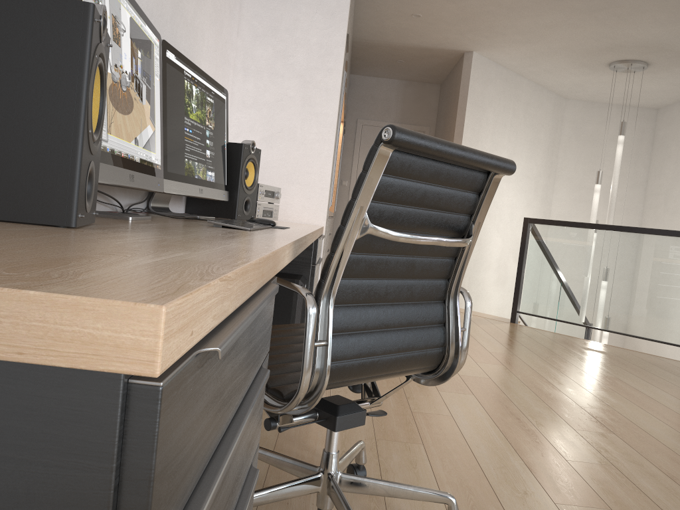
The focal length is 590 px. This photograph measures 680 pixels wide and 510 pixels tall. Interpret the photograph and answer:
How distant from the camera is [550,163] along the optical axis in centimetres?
771

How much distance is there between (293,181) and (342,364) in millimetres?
2190

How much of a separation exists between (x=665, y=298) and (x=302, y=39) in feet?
11.4

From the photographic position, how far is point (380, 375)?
1.37 m

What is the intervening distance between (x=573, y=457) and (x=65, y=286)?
90.3 inches

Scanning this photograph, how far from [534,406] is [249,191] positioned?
1.71m

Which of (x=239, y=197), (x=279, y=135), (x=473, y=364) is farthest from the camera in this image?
(x=473, y=364)

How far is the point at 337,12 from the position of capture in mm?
3263

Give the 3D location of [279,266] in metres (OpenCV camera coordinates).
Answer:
(-0.10, 0.02, 0.97)

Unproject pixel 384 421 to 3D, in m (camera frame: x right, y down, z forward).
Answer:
(0.18, 0.68, 2.42)

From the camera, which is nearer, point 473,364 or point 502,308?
point 473,364

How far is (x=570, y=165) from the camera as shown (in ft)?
25.8

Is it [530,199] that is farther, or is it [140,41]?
[530,199]

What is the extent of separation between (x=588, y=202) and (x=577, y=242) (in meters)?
3.03

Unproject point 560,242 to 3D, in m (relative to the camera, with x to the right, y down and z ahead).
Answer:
(1.98, -0.12, 5.29)

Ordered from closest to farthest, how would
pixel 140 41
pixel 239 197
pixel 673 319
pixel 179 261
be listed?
pixel 179 261 < pixel 140 41 < pixel 239 197 < pixel 673 319

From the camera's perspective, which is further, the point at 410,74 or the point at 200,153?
the point at 410,74

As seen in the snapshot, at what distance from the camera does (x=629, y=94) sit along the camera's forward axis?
285 inches

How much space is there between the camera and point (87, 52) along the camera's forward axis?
85cm

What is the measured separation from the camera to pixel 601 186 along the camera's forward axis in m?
7.87

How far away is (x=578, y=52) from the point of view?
231 inches

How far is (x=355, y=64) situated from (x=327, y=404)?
6427 mm

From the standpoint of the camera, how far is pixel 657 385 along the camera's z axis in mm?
3631
